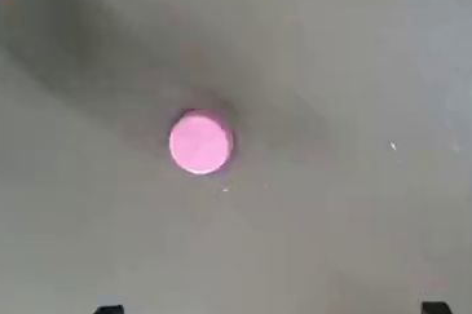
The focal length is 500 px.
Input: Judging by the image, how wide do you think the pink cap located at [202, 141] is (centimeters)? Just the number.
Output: 4.0
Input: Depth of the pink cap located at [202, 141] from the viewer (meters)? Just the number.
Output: 0.321
